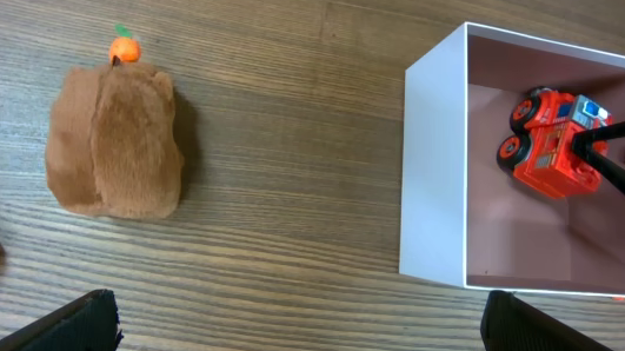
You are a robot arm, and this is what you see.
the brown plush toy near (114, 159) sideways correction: 11cm to the left.
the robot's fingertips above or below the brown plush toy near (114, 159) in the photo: Below.
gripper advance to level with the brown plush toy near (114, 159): 13cm.
